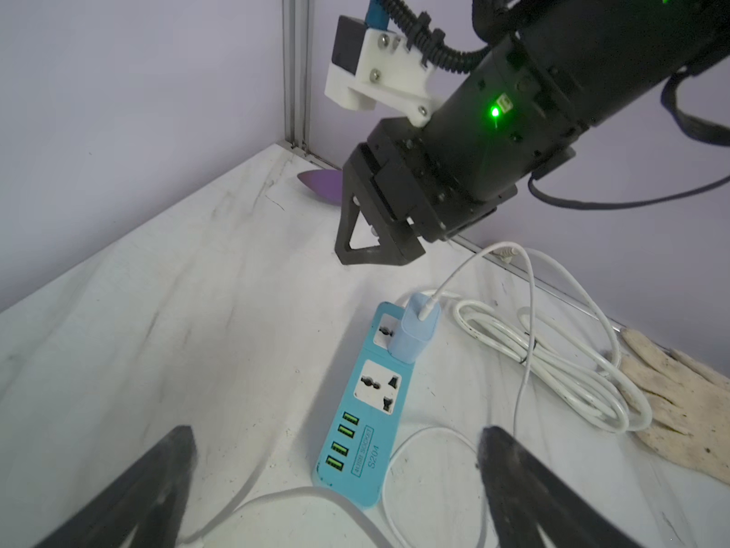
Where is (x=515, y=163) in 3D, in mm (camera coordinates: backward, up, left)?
(-161, 53, -76)

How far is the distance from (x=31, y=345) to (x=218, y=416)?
0.609 feet

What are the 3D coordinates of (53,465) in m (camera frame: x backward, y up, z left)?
(-0.214, -0.134, 0.233)

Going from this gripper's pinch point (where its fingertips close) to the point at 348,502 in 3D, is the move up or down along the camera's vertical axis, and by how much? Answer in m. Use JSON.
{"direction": "down", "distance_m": 0.118}

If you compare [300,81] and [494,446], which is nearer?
[494,446]

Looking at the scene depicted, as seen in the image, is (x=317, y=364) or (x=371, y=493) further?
(x=317, y=364)

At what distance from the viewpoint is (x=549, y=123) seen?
14.7cm

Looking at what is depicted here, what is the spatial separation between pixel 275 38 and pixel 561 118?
0.43 meters

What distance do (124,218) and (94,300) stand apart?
0.10 metres

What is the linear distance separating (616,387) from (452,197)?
314 mm

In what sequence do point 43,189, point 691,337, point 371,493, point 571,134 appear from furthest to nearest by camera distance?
1. point 691,337
2. point 43,189
3. point 371,493
4. point 571,134

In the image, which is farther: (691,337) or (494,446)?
(691,337)

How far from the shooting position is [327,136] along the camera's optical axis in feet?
1.79

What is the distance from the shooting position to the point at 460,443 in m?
0.29

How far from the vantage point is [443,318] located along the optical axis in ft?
1.20

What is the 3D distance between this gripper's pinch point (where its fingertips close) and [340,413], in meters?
0.17

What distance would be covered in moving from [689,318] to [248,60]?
2.176 feet

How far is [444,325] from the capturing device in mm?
362

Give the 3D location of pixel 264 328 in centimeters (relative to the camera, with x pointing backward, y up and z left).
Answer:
(-31.3, -5.3, 10.5)

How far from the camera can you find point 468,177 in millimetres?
177

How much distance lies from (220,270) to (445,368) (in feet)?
0.88

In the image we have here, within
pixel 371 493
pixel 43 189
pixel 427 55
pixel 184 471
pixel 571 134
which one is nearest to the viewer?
pixel 184 471

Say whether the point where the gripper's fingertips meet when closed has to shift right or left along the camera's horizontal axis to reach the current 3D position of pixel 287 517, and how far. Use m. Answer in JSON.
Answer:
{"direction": "left", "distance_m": 0.052}

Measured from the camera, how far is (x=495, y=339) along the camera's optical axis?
364 millimetres

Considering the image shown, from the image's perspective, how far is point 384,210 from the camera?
187 millimetres

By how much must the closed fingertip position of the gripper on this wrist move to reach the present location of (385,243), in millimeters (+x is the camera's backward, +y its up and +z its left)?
(-101, 67, -19)

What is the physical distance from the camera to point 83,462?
0.719ft
